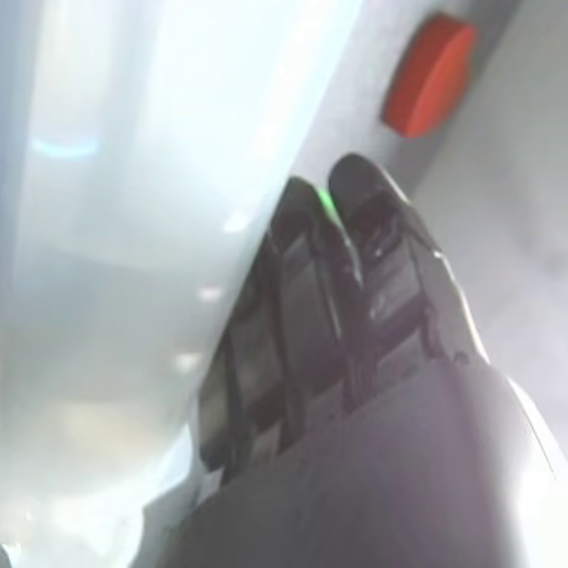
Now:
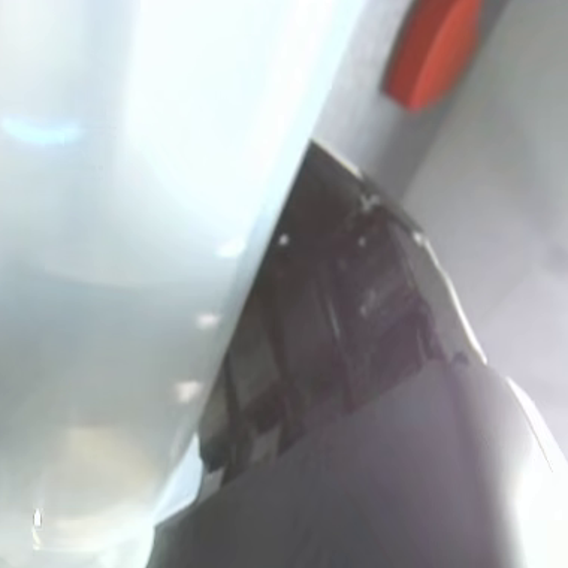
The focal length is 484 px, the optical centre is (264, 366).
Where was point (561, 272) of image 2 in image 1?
[542, 288]
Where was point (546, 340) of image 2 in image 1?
[528, 352]
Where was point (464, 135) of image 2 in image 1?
[452, 156]
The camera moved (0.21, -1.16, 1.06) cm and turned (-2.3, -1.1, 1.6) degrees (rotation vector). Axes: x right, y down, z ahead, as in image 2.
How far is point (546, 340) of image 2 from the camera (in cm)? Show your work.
Same point in image 1: (528, 352)
Lens distortion: small
Without the rotation = (528, 352) rotated by (2.3, 1.1, -1.6) degrees = (540, 325)
Shift in y = 325 - 340 = -15 px
Pixels from centre = 325 - 366 = -41 px
Depth = (focal length * move down - pixels from centre * move ahead) / shift = (484 * (-1.16) - (-41) * 1.06) / (-15) = (-561.44 - (-43.46)) / (-15) = -517.98 / (-15) = 34.5 cm
